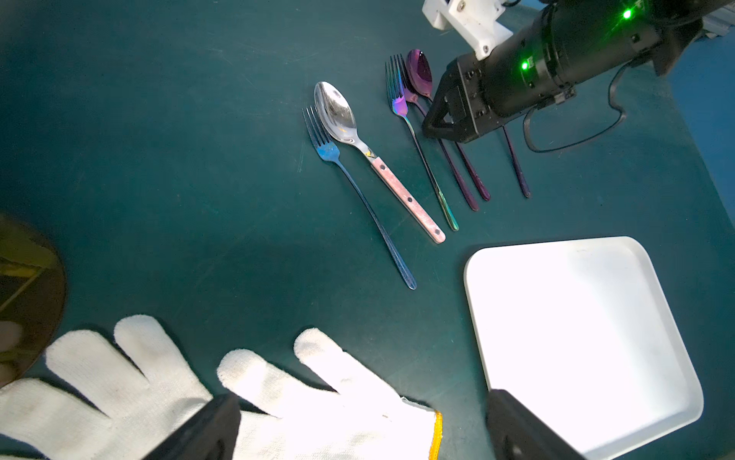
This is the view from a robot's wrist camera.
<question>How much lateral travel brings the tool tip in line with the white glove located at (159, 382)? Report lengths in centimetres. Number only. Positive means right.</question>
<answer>-15.1</answer>
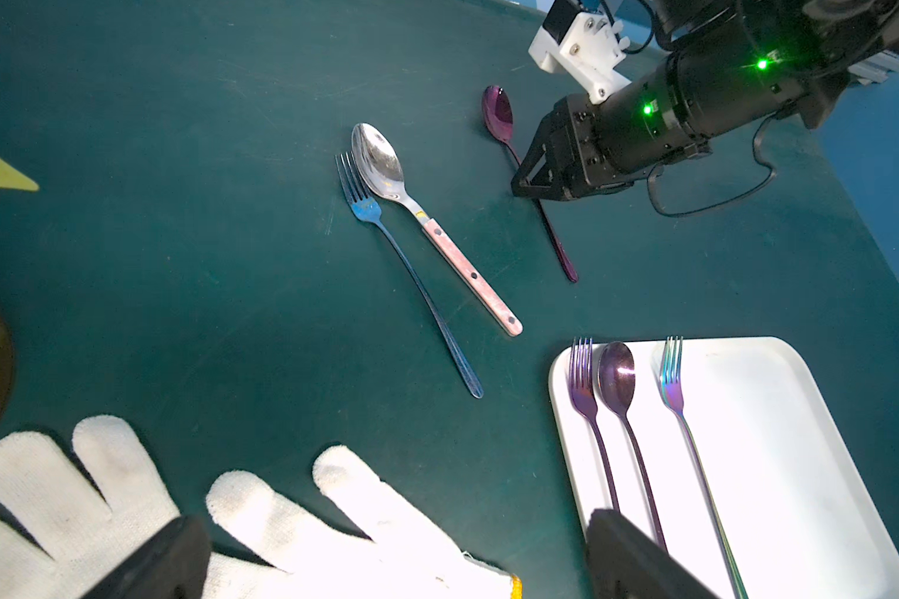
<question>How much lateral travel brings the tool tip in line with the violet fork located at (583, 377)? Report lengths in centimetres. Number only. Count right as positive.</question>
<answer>+14.8</answer>
